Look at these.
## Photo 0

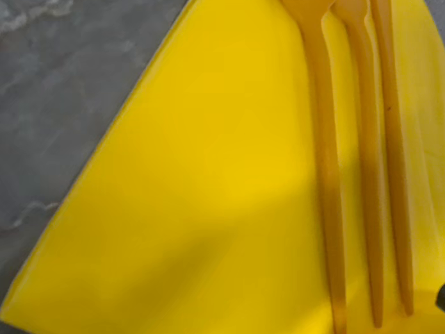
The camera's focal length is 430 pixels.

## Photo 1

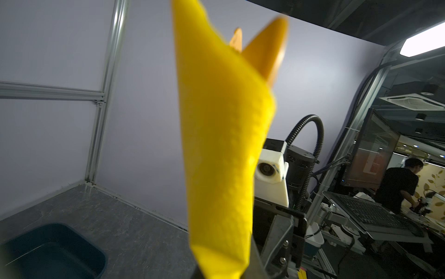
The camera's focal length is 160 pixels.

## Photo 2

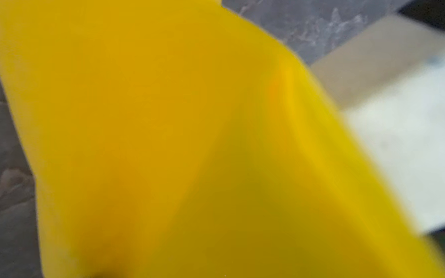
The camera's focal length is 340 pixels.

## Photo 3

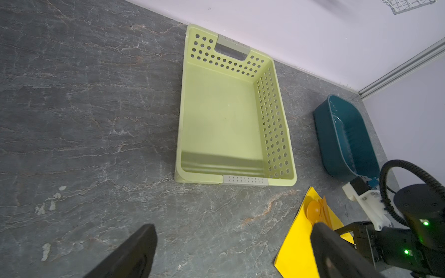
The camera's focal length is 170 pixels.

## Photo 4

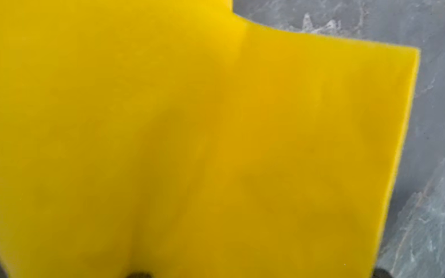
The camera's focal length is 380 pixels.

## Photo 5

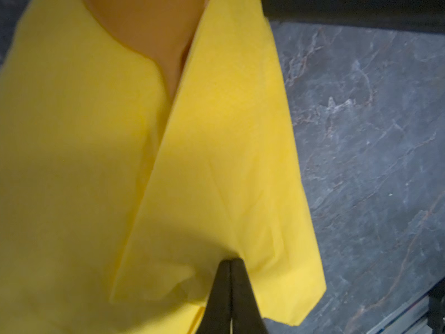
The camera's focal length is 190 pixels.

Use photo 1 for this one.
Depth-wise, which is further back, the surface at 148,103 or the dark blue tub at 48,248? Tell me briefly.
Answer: The surface at 148,103 sits farther back.
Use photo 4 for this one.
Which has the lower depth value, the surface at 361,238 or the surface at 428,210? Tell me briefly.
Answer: The surface at 361,238, it seems.
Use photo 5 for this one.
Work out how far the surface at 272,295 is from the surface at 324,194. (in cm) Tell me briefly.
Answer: Roughly 6.5 cm in a straight line.
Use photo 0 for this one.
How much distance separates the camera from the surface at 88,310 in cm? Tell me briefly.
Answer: Its depth is about 11.9 cm.
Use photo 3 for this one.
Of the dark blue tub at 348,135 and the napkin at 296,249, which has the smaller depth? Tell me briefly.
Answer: The napkin, I think.
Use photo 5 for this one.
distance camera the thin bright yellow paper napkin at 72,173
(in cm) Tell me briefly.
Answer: It's 7.1 cm away.
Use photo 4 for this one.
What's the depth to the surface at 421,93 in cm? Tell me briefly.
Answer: It's roughly 19.2 cm from the lens.
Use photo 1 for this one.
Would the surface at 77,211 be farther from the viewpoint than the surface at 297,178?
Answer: Yes
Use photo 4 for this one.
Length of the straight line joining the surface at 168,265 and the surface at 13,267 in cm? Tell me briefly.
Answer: Roughly 3.2 cm in a straight line.
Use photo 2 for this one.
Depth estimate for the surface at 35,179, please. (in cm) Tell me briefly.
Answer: That's 8.5 cm.
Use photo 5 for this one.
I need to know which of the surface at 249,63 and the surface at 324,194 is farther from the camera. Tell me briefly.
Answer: That would be the surface at 324,194.
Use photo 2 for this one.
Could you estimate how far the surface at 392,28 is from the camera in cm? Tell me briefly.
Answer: Its depth is about 7.5 cm.
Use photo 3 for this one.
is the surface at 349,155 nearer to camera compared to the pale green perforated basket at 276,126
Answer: No
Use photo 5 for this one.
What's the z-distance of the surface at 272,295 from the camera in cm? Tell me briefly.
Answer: 11.0 cm.
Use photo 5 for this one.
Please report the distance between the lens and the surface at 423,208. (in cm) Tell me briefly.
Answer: 15.8 cm, roughly.
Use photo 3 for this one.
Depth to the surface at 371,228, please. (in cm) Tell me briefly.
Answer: Estimated at 28.5 cm.
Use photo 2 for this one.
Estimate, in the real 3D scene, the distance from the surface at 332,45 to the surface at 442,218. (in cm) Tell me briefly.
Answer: Best guess: 8.9 cm.
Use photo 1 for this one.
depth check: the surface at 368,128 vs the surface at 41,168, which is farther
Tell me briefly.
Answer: The surface at 41,168 is further away.
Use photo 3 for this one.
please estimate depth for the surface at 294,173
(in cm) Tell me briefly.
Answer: It's 29.7 cm away.
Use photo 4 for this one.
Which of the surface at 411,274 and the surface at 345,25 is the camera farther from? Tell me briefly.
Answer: the surface at 411,274
